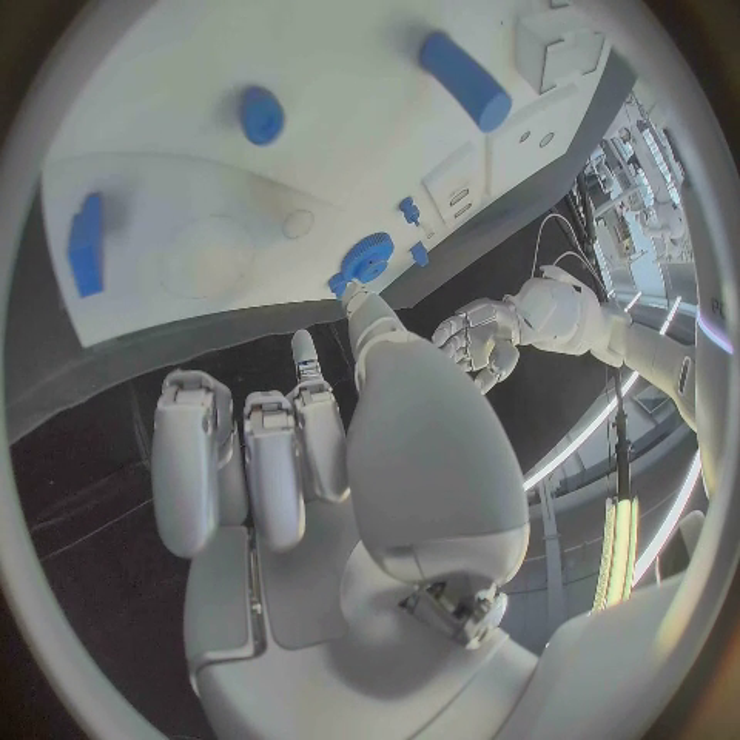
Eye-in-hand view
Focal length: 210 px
Along the camera's viewing axis, the spot at pixel (521, 236) is 56.8 cm out.
Of the two, the spot at pixel (548, 389) and the spot at pixel (441, 258), the one nearest the camera is the spot at pixel (441, 258).
The camera depth at the spot at pixel (492, 279) is 63.8 cm.
The distance between the lens and the spot at pixel (364, 162) is 10.5 cm.
The depth of the spot at pixel (463, 159) is 13.2 cm.
Relative to the camera, the spot at pixel (544, 364) sits at a depth of 83.2 cm.
Measured point to point, the spot at pixel (544, 364) and the spot at pixel (492, 279) are 56.5 cm apart.
